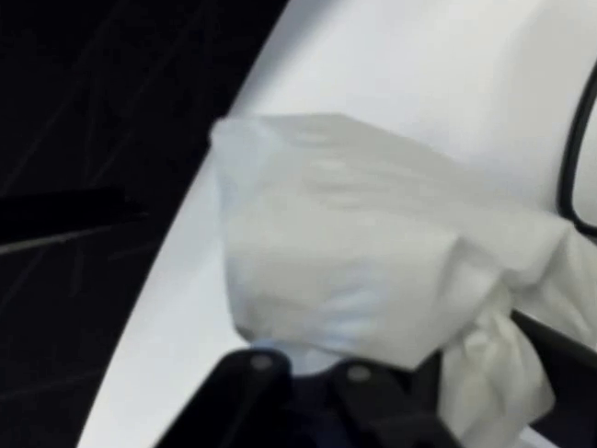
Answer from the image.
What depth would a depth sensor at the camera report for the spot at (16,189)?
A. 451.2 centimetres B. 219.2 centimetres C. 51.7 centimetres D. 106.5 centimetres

D

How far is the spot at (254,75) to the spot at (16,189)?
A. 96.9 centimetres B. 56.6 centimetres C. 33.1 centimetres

A

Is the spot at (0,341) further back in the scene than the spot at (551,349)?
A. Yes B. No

A

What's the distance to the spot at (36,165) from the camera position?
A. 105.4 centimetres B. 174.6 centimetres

A

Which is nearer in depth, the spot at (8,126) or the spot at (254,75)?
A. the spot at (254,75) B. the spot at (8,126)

A

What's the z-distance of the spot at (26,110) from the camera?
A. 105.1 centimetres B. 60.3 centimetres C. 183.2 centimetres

A

